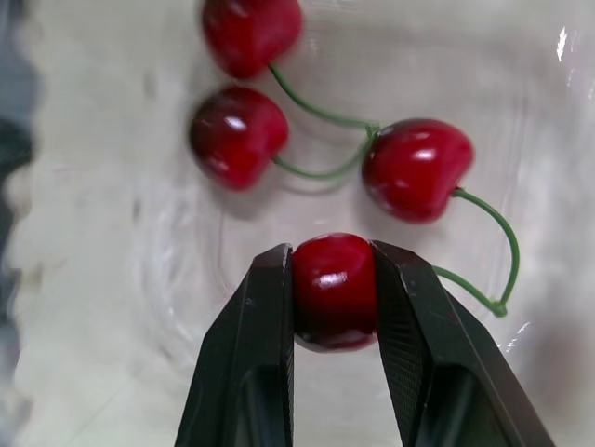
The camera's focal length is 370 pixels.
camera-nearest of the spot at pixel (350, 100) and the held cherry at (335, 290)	the held cherry at (335, 290)
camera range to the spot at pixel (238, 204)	13.3 centimeters
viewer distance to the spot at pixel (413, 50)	12.5 centimeters
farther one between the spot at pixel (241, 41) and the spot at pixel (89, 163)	the spot at pixel (89, 163)
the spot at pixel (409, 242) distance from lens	12.9 centimeters
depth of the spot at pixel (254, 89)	11.8 centimeters
